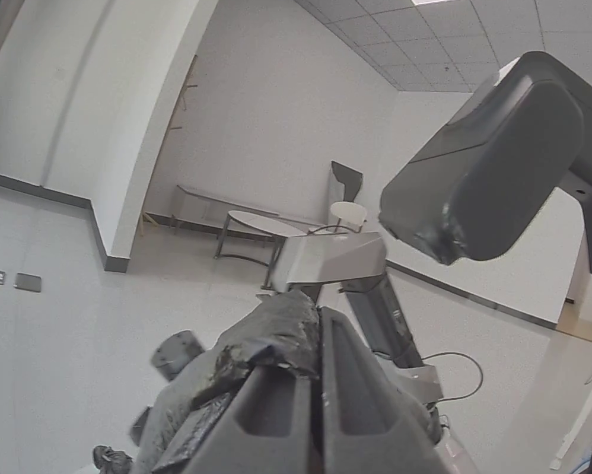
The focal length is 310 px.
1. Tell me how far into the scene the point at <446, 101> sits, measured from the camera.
Looks like 4.11m.
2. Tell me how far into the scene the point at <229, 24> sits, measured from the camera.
Looks like 2.60m.
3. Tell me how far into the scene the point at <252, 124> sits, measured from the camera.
Looks like 3.19m.
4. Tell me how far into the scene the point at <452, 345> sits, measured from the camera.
Looks like 2.31m.
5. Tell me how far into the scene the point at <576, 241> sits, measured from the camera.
Looks like 3.02m.
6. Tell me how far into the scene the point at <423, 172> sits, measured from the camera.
Looks like 0.14m.
